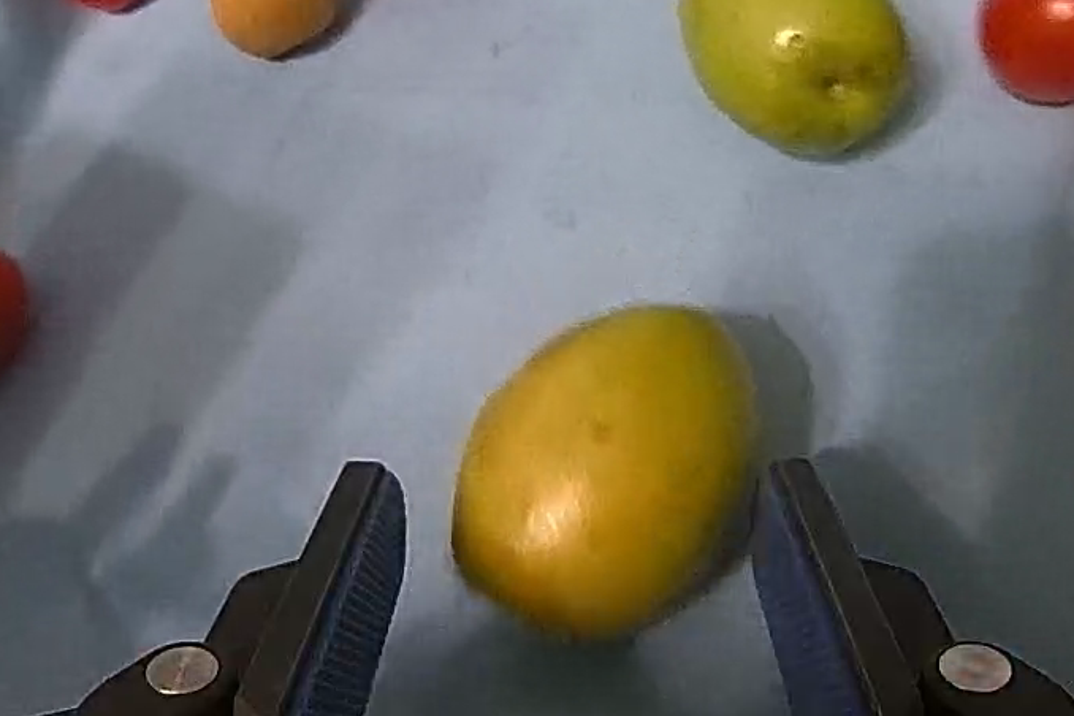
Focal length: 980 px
depth of the green-yellow fruit located at (x=604, y=474) ... 11 cm
the green-yellow fruit located at (x=604, y=474) width ... 3 cm
